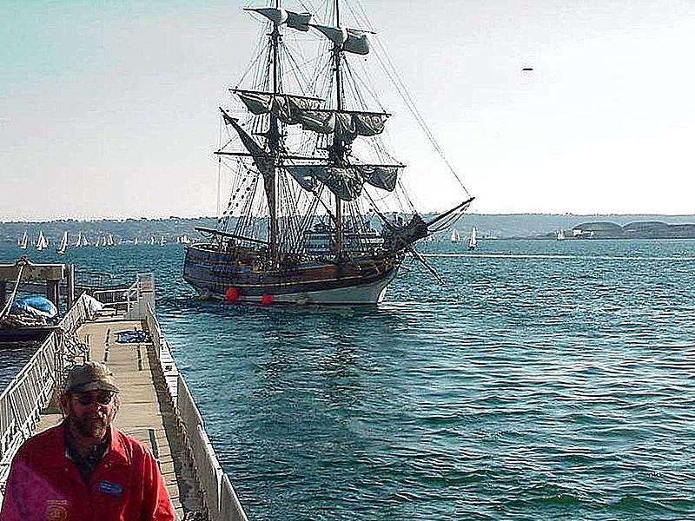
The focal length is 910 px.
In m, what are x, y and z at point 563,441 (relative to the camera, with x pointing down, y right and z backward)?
(4.39, 5.23, -21.95)

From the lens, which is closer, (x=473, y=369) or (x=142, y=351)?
(x=142, y=351)

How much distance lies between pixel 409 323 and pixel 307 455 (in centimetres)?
3672

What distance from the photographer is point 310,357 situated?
131ft

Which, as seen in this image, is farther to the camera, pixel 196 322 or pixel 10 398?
pixel 196 322

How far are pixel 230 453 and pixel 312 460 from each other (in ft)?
6.29

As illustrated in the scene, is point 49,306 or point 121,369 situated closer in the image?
point 121,369

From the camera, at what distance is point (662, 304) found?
242 ft

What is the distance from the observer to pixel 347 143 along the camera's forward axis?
237 ft

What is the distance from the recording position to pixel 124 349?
2395 cm

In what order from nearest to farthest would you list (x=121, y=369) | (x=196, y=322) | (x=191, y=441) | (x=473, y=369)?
(x=191, y=441) → (x=121, y=369) → (x=473, y=369) → (x=196, y=322)

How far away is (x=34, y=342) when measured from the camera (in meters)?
35.2

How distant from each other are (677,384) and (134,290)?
67.8 feet

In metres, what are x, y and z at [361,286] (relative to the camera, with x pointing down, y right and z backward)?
(1.86, 1.04, -65.69)

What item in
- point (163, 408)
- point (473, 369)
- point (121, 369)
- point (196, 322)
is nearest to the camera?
point (163, 408)

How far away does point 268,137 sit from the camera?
73438 millimetres

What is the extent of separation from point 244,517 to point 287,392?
70.8 feet

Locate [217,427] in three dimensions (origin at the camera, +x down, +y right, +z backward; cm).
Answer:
(427, -332, -2316)

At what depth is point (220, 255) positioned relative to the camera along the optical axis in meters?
73.7

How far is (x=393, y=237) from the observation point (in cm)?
6631

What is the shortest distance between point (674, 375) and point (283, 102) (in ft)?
148

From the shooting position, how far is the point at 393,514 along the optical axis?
16.2 meters

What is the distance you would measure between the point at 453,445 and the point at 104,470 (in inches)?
679
